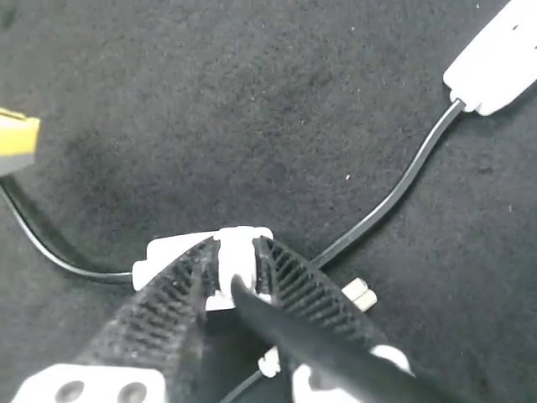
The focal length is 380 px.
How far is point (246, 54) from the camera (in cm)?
17.3
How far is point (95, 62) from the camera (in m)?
0.18
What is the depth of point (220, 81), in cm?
17.2
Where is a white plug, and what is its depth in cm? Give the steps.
Location: (495, 69)
Opposite edges: (477, 34), (529, 84)
Span in pixels = √((529 − 477)² + (84 − 34)²) = 72 px
Real span ≈ 3.0 cm
Depth = focal length × real span ÷ span in pixels = 380 × 3.0 ÷ 72 = 15.8 cm
